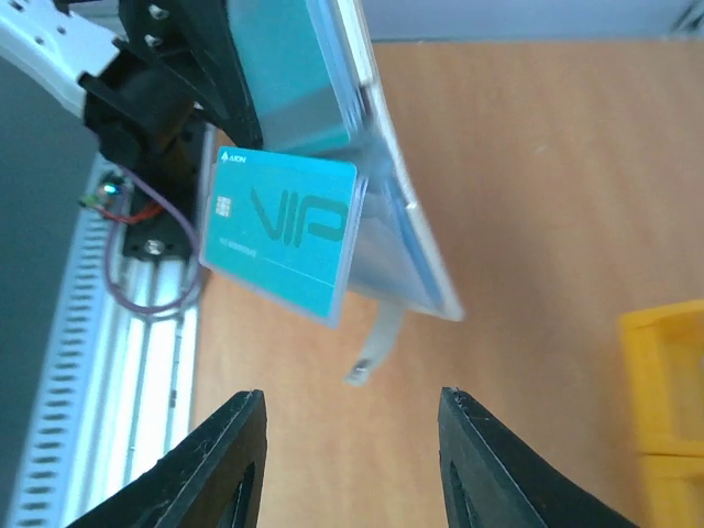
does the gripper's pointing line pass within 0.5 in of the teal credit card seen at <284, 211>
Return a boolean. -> False
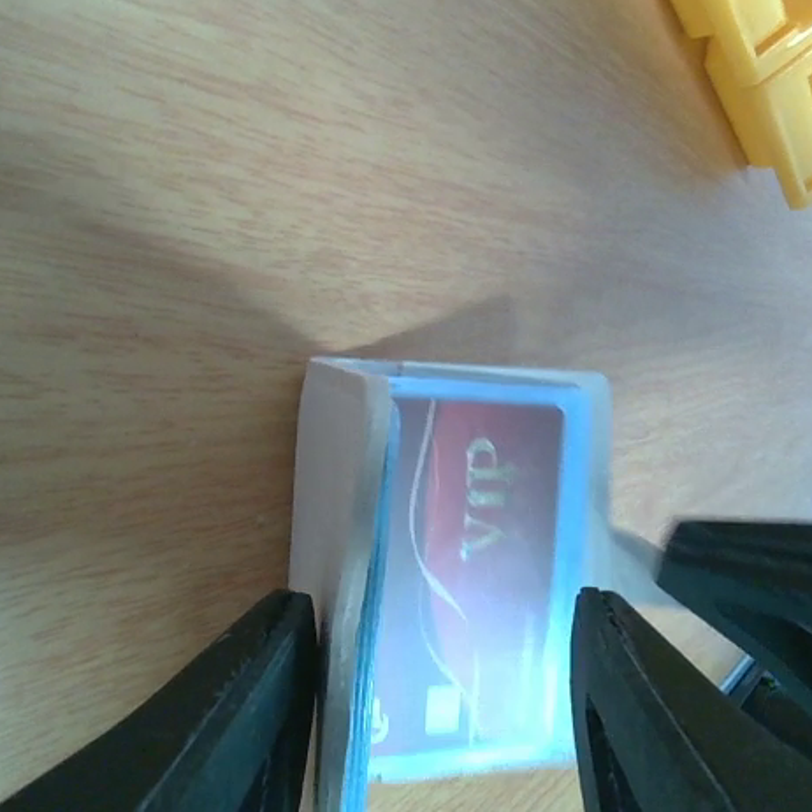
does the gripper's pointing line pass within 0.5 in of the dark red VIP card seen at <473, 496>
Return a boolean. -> False
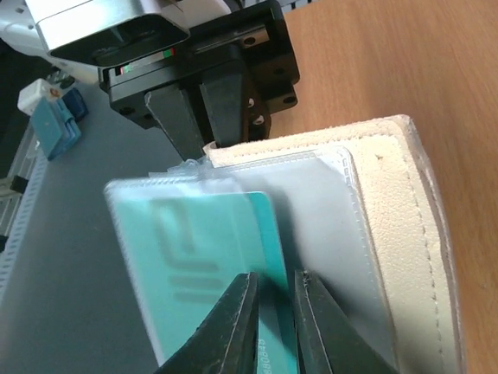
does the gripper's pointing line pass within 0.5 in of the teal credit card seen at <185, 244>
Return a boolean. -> False
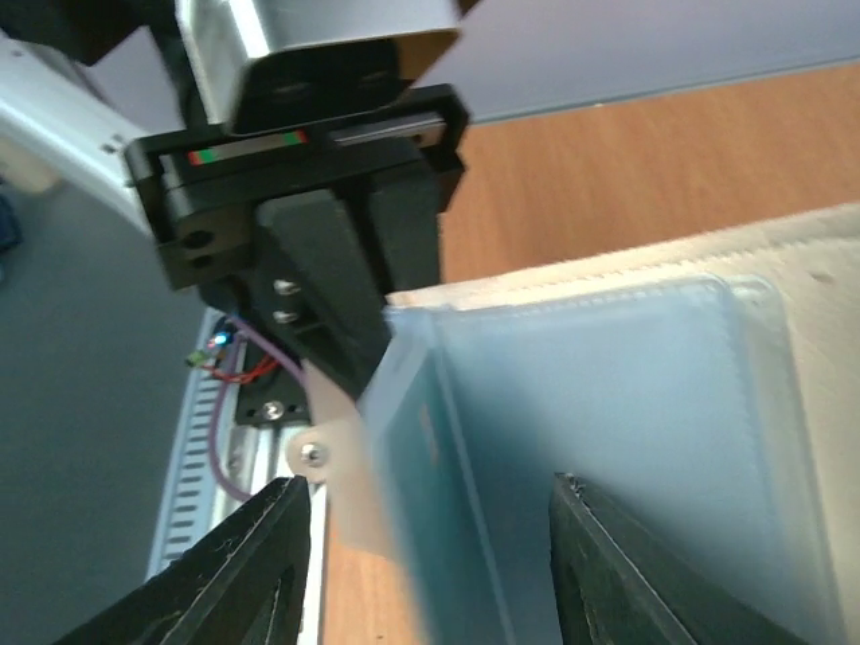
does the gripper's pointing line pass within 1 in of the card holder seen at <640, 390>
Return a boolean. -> False
